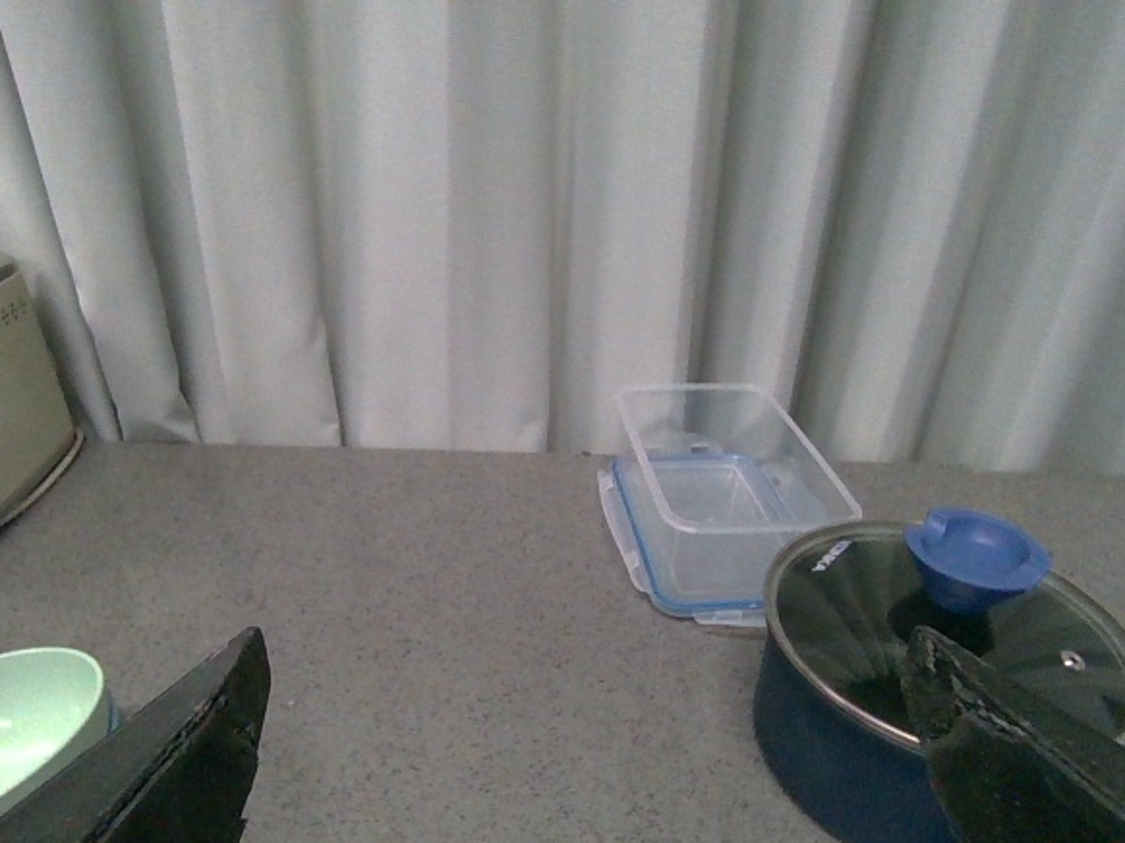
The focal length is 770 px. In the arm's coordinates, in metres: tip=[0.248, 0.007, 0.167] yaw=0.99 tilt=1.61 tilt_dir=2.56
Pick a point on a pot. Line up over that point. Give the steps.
Pot: pixel (1037, 619)
Where the gripper would land: below the image
Offset right in the image ≈ 0.239 m
Offset up in the image ≈ 0.210 m
Image right, in the arm's axes = (cos(yaw), sin(yaw)) = (cos(0.99), sin(0.99)) = (0.549, 0.836)
Image up, in the arm's axes = (-sin(yaw), cos(yaw)) = (-0.836, 0.549)
Move = offset right · image right + offset up · image up = 0.239 · (0.549, 0.836) + 0.210 · (-0.836, 0.549) = (-0.044, 0.315) m
Target = tip + move = (0.248, 0.007) + (-0.044, 0.315) = (0.204, 0.322) m
Length of the move = √((-0.044)² + 0.315²) = 0.318 m
Lined up to begin with (within 0.02 m)? 0.318 ≥ 0.02, so no
